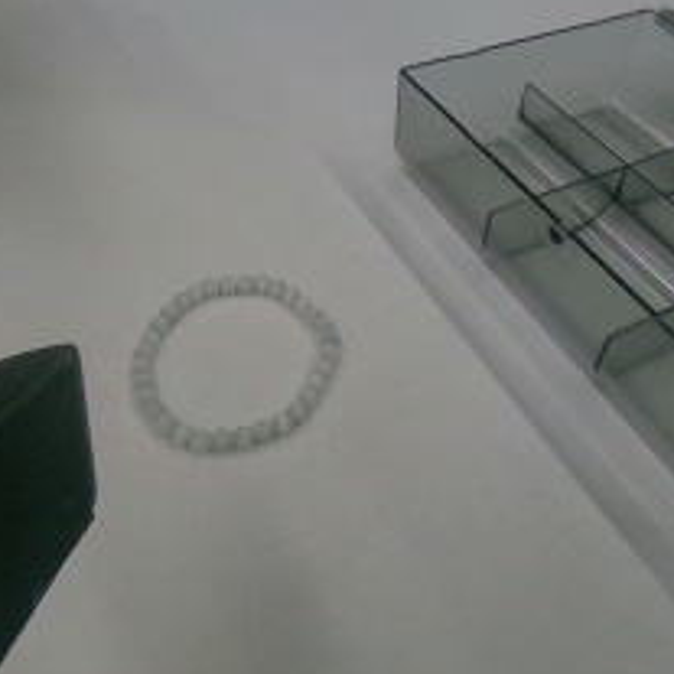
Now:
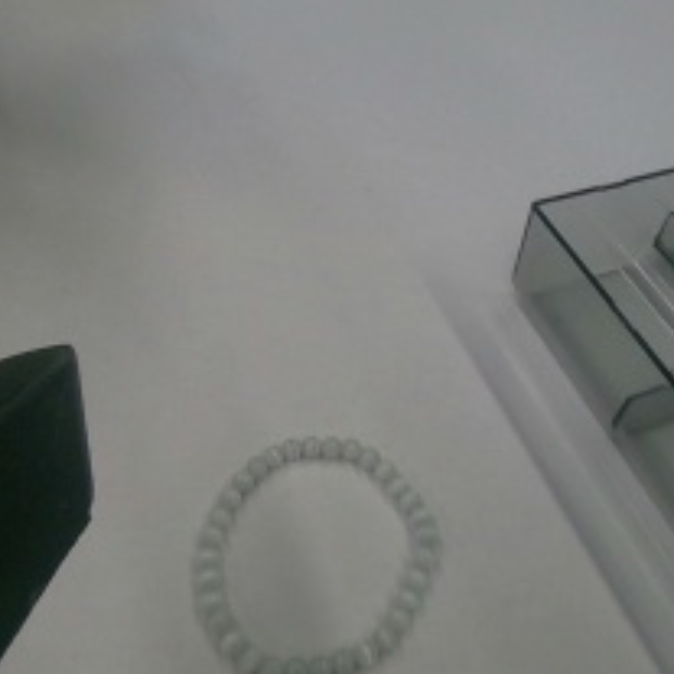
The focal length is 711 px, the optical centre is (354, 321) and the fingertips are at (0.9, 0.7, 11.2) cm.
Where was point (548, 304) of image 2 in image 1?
[434, 169]
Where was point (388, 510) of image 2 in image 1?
[297, 325]
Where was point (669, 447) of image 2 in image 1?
[535, 264]
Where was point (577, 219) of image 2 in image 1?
[443, 83]
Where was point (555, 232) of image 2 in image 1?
[424, 93]
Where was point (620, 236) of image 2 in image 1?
[485, 103]
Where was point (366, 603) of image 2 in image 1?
[280, 390]
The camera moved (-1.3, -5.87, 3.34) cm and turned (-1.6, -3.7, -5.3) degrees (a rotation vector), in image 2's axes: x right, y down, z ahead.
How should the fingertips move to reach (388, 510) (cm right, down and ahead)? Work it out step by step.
Match in image 1: (297, 325)
Lens distortion: small
Without the rotation = (297, 325) rotated by (1.6, 3.7, 5.3) degrees = (344, 302)
Parallax in y = 302 - 510 = -208 px
Pixels from centre = 302 - 321 = -19 px
Depth = (focal length × move down - pixels from centre × move ahead) / parallax = (711 × (-5.87) - (-19) × 3.34) / (-208) = (-4173.57 - (-63.46)) / (-208) = -4110.11 / (-208) = 19.8 cm
Right of the camera = (x - centre x) × depth / focal length = (388 - 354) × 19.8 / 711 = 0.9 cm
Down from the camera = (y - centre y) × depth / focal length = (510 - 321) × 19.8 / 711 = 5.3 cm
From the fingertips = (right, down, depth) - fingertips = (0.9, 5.3, 19.8) - (0.9, 0.7, 11.2) = (0.0, 4.6, 8.6) cm
Would closing now pinch that exact spot? no
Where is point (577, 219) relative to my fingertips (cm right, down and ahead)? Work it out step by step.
Match in image 1: (443, 83)
Lens distortion: small
Without the rotation = (443, 83) rotated by (1.6, 3.7, 5.3) degrees = (514, 70)
Parallax in y = 70 - 219 = -149 px
Pixels from centre = 70 - 321 = -251 px
Depth = (focal length × move down - pixels from centre × move ahead) / parallax = (711 × (-5.87) - (-251) × 3.34) / (-149) = (-4173.57 - (-838.34)) / (-149) = -3335.23 / (-149) = 22.4 cm
Right of the camera = (x - centre x) × depth / focal length = (577 - 354) × 22.4 / 711 = 7.0 cm
Down from the camera = (y - centre y) × depth / focal length = (219 - 321) × 22.4 / 711 = -3.2 cm
From the fingertips = (right, down, depth) - fingertips = (7.0, -3.2, 22.4) - (0.9, 0.7, 11.2) = (6.1, -3.9, 11.2) cm
Would closing now pinch that exact spot? no
